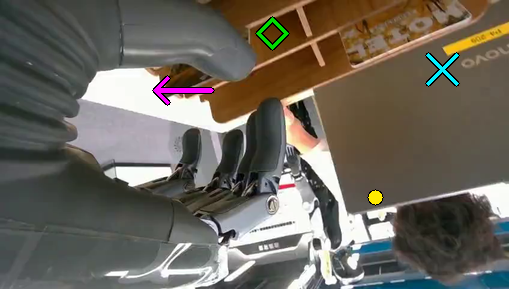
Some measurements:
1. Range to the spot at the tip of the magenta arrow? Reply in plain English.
Its depth is about 40.0 cm.
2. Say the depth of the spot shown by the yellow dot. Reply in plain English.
About 24.9 cm.
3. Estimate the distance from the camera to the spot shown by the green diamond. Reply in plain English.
Roughly 17.1 cm from the viewpoint.
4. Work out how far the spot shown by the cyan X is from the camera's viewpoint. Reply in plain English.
Its depth is about 26.6 cm.
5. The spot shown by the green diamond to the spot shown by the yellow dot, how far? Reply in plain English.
roughly 18.0 cm
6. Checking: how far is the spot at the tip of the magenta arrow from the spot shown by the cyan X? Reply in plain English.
My estimate is 37.4 cm.
